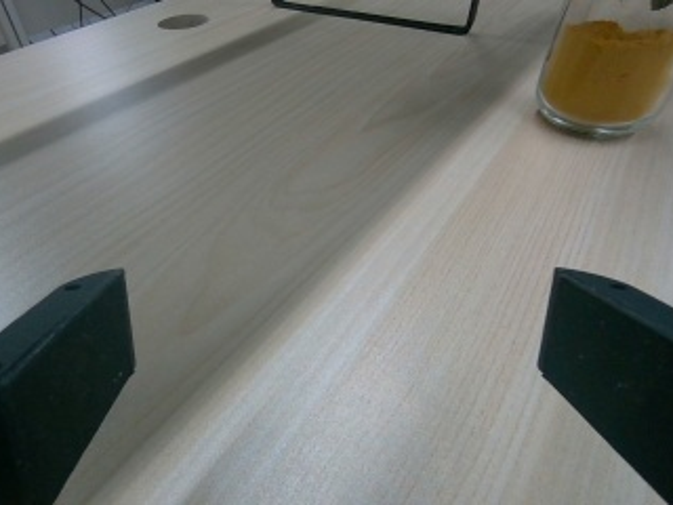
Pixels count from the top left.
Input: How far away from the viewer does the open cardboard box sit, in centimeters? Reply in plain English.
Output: I don't see any open cardboard box in this image.
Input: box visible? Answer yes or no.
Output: No.
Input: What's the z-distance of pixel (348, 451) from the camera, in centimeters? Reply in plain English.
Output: It's 14.0 cm away.
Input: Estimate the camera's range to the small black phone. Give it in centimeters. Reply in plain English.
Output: I can't tell, because I don't see any small black phone.
